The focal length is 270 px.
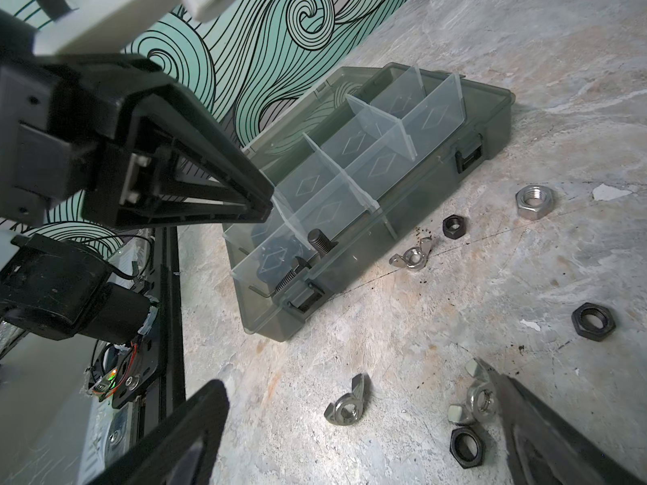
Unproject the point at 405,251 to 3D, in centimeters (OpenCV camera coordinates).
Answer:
(7.6, 0.7, 24.1)

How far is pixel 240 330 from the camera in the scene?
12.40 inches

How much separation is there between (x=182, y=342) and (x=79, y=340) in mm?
279

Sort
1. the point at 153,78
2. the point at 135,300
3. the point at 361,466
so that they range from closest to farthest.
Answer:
the point at 153,78 → the point at 361,466 → the point at 135,300

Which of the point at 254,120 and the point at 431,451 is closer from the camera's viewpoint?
the point at 431,451

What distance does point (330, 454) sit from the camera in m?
0.20

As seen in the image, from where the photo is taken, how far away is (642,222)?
6.06 inches

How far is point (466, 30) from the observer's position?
1.269 feet

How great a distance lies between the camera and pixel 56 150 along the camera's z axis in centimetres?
11.7

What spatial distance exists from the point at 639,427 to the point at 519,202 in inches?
5.57

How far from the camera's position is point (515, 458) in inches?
2.97

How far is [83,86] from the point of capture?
0.383ft

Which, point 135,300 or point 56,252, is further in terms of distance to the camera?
point 135,300

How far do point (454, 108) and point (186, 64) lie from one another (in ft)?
1.68

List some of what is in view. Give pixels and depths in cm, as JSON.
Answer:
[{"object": "wing nut", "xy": [348, 405], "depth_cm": 20.1}]

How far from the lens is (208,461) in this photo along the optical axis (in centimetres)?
9.2

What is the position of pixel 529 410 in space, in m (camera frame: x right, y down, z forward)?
(0.056, 0.043, 0.068)

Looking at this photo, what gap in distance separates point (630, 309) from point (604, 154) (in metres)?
0.12
